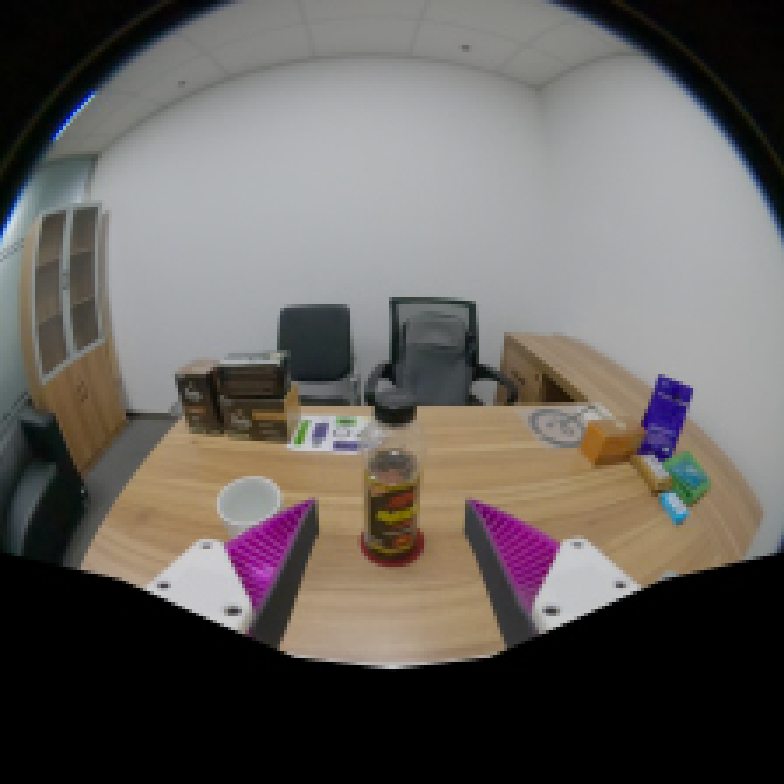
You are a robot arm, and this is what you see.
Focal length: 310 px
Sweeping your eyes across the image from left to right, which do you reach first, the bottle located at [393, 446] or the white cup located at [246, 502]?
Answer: The white cup
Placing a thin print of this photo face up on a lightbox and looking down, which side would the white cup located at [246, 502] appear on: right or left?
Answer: Left
